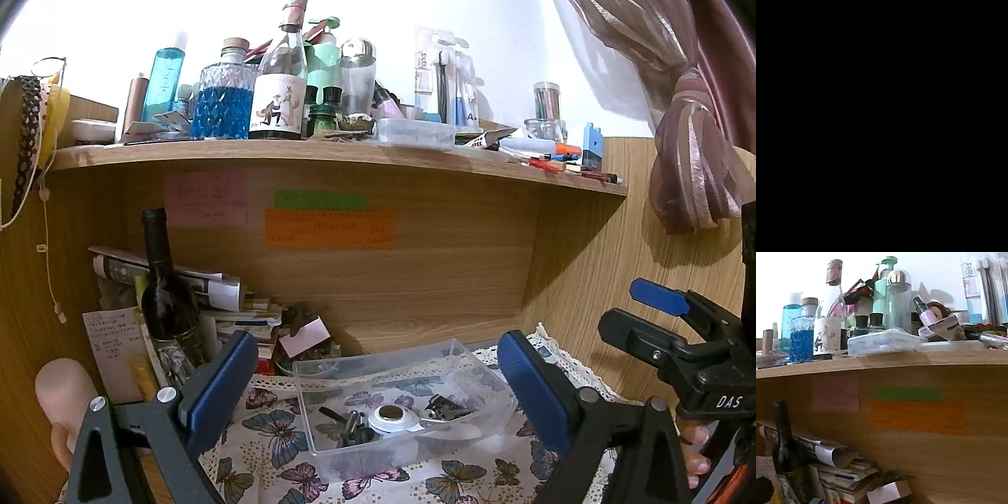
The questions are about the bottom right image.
Which one is farther, camera-wise: the cluttered shelf at [959, 357] or the spot at pixel [1004, 333]? Answer in JSON.
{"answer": "spot at pixel [1004, 333]"}

Would you say the spot at pixel [813, 355] or the spot at pixel [785, 358] is farther from the camera? Answer in JSON.
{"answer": "spot at pixel [785, 358]"}

What depth does the camera see the spot at pixel [823, 452] at, in cm? Answer in JSON.
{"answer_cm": 45.2}

